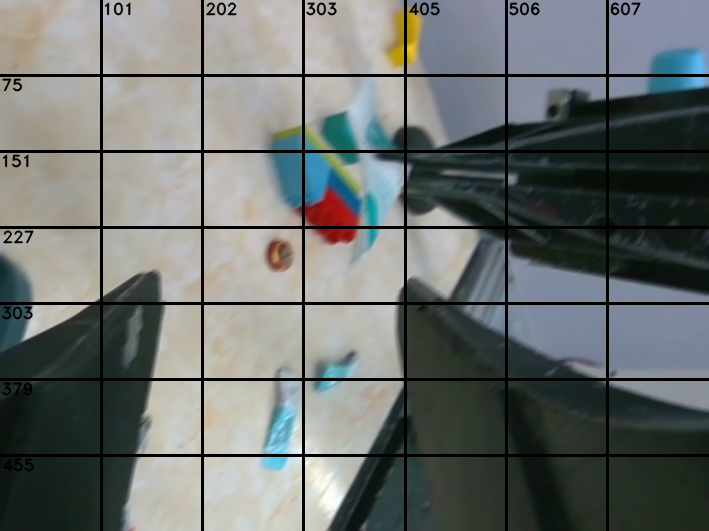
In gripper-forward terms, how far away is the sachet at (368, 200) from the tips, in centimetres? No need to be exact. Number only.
5
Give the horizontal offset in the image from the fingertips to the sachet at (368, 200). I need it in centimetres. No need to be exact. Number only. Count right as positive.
3
